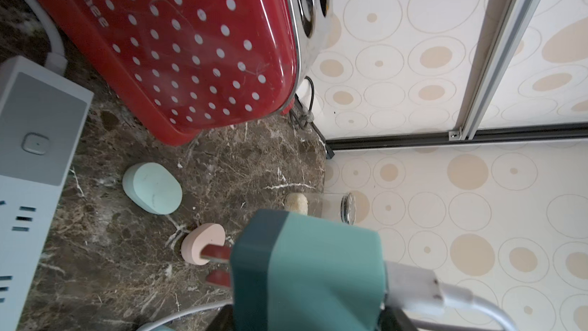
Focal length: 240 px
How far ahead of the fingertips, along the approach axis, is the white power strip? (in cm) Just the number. 10.2
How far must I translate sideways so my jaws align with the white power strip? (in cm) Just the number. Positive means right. -19.2
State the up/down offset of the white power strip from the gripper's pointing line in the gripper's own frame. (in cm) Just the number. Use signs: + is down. -4.6
